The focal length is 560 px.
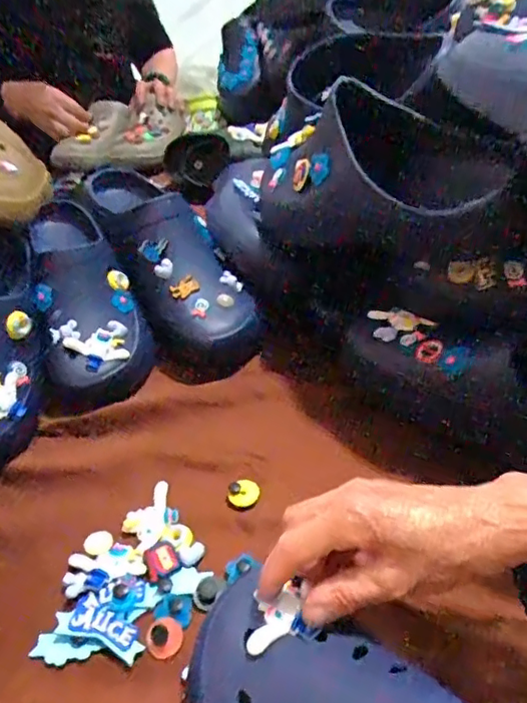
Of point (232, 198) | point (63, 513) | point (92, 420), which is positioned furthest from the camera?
point (232, 198)

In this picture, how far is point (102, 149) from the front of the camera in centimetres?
99.5

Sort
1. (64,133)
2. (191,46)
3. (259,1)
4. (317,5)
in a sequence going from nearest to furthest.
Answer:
(317,5) → (259,1) → (64,133) → (191,46)

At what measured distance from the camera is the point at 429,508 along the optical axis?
29.7 cm

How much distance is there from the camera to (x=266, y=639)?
1.024 ft

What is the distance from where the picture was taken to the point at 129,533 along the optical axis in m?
0.438

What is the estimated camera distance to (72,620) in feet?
1.243

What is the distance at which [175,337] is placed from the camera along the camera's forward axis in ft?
1.877

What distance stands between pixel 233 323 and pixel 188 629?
0.940 ft

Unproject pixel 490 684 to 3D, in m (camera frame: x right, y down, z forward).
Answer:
(0.138, 0.202, 0.342)

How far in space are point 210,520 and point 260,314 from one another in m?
0.219

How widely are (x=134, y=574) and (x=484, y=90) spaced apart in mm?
418

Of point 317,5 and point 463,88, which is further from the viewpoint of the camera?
point 317,5

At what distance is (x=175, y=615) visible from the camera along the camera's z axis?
38.3 cm

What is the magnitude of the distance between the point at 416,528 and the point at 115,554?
238 mm

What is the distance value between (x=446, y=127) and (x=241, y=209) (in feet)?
0.860

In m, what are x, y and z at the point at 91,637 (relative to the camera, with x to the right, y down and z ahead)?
(-0.113, 0.188, 0.370)

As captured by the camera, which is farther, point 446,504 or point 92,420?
point 92,420

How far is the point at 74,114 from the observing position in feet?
3.362

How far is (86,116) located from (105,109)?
0.176ft

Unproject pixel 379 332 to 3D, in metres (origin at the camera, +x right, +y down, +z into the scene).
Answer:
(0.105, -0.017, 0.513)

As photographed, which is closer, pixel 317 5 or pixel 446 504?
pixel 446 504

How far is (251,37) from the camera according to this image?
94.1cm
